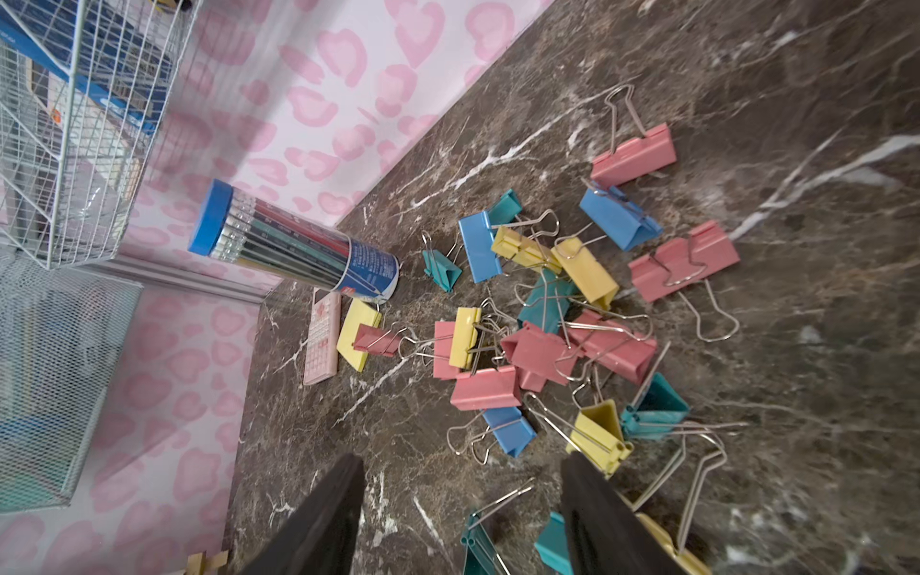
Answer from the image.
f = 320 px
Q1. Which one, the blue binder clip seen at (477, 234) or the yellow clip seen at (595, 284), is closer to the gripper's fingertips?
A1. the yellow clip

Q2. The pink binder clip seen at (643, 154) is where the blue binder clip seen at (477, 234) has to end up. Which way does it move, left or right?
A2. right

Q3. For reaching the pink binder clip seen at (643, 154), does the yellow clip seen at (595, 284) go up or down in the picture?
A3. up

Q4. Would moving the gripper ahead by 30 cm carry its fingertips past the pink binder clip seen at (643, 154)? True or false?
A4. true

